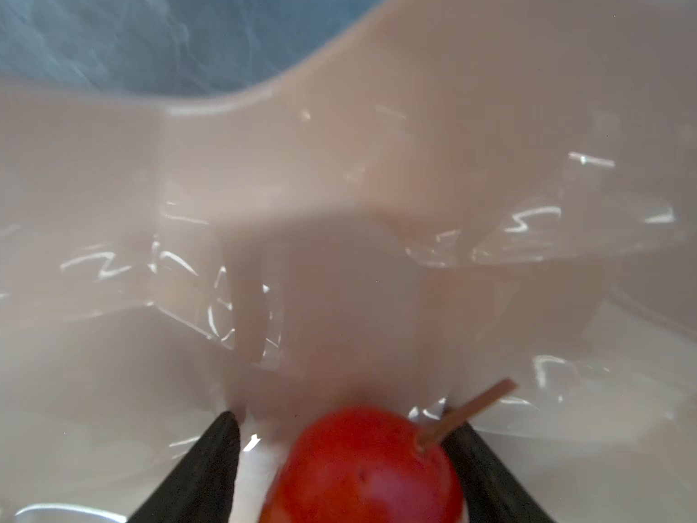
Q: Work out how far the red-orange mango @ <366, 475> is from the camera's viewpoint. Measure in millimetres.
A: I'd estimate 75 millimetres.
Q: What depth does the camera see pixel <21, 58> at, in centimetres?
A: It's roughly 9.3 centimetres from the lens.
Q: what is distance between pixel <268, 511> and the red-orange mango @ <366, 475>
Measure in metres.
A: Approximately 0.028 metres.
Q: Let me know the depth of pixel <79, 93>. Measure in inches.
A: Approximately 3.6 inches.
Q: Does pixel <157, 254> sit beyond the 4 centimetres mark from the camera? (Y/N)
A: Y
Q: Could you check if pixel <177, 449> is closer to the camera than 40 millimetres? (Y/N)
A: N
